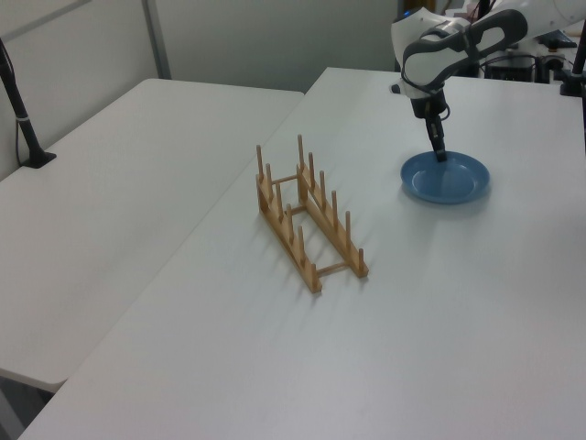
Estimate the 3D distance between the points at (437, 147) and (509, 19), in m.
0.396
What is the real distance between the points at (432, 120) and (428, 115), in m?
0.016
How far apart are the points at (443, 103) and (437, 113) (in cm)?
2.7
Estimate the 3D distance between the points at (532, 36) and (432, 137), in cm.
34.1
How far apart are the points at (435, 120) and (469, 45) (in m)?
0.274
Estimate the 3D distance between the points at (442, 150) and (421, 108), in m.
0.127
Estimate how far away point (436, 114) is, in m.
1.272
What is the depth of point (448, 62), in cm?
106.3
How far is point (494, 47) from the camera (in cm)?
100.1
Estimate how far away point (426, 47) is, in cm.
108.0
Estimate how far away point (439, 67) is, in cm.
107.6
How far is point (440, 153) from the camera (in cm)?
134.1
